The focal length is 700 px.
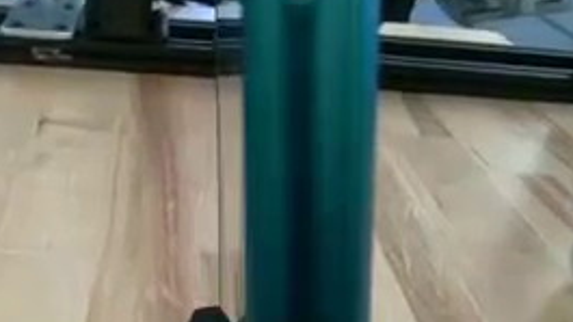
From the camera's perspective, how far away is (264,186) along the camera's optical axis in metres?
0.060

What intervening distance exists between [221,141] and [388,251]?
0.130 metres

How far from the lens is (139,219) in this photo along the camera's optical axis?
32.9cm

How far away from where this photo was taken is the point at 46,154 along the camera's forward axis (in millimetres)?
372

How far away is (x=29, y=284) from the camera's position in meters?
0.272

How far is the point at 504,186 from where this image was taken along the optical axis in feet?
1.379

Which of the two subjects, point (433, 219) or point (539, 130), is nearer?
point (433, 219)

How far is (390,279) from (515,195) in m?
0.131

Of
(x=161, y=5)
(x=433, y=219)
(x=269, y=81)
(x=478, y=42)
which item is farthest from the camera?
(x=478, y=42)

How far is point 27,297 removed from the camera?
0.265 metres

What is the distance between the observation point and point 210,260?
0.310 m

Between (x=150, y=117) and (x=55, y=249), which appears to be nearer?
(x=55, y=249)

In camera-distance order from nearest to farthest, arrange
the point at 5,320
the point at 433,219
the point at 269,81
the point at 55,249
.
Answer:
the point at 269,81 < the point at 5,320 < the point at 55,249 < the point at 433,219

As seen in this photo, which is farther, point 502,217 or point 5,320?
point 502,217

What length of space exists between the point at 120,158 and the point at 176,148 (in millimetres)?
36

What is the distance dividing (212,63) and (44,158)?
0.177m

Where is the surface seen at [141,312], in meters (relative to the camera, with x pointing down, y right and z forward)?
(0.060, -0.058, 0.269)

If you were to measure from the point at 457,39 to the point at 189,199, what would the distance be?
1.129ft

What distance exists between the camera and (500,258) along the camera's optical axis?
0.350 meters

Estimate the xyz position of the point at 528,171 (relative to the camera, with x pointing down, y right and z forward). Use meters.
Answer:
(0.008, 0.144, 0.443)

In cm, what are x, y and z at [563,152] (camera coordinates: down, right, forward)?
(-0.4, 17.7, 47.9)

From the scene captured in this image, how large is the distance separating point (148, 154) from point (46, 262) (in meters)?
0.116

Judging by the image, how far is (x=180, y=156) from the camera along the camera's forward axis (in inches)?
15.50
